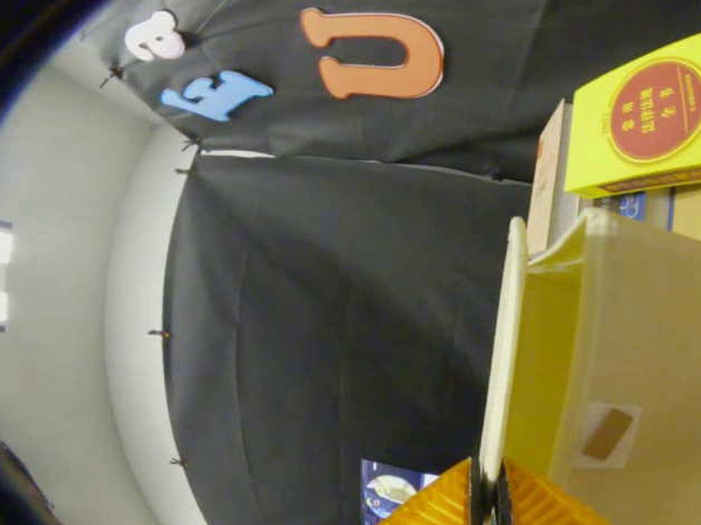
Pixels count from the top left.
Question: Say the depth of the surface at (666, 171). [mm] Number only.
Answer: 204

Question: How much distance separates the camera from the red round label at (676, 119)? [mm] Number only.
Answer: 187

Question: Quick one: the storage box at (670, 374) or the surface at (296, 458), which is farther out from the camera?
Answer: surface at (296, 458)

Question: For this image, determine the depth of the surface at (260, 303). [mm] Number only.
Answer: 1249

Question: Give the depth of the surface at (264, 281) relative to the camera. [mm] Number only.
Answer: 1244

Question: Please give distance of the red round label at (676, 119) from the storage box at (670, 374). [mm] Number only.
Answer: 257

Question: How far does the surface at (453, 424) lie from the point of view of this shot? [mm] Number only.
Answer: 988

